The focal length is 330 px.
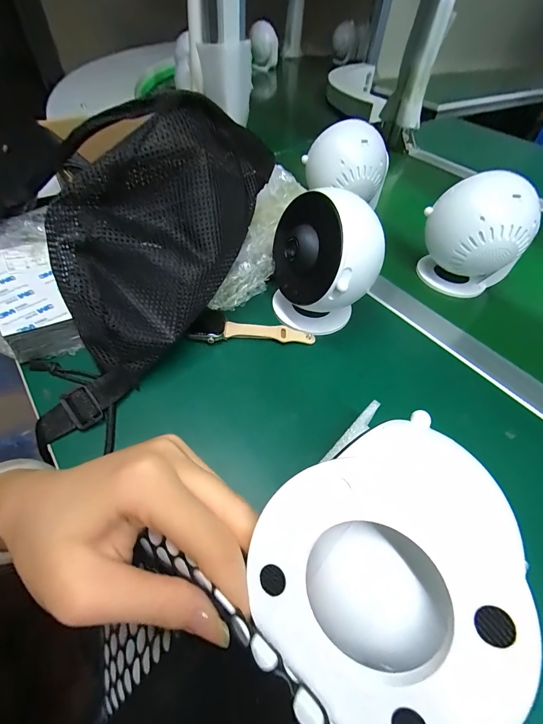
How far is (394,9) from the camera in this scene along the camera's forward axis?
3.874ft

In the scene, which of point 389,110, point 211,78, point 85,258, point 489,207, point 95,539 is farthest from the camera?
point 389,110

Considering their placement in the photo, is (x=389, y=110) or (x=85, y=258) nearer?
(x=85, y=258)

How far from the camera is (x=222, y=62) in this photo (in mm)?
409

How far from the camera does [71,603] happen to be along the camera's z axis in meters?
0.11

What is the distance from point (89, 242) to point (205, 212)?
94 mm

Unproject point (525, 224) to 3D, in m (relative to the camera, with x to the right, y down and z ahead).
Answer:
(0.255, -0.138, 0.329)

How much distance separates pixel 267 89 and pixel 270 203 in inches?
48.88

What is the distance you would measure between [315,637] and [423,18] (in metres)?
0.91

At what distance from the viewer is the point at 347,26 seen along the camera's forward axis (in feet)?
4.83

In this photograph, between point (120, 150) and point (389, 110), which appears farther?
point (389, 110)

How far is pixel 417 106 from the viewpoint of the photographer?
27.29 inches

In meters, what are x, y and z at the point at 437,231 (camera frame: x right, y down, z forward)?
(0.187, -0.147, 0.370)

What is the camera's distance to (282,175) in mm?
415

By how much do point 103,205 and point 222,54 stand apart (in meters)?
0.30

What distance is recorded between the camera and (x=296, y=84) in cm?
164.8

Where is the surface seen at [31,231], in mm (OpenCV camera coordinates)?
(-236, -128, 323)

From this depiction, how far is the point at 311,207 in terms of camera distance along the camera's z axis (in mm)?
284

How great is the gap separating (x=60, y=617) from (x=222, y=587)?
53 mm

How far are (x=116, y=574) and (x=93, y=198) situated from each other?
10.06 inches

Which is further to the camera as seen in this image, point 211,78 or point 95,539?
point 211,78

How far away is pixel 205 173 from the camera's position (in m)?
0.26

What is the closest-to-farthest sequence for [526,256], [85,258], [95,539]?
[95,539] < [85,258] < [526,256]
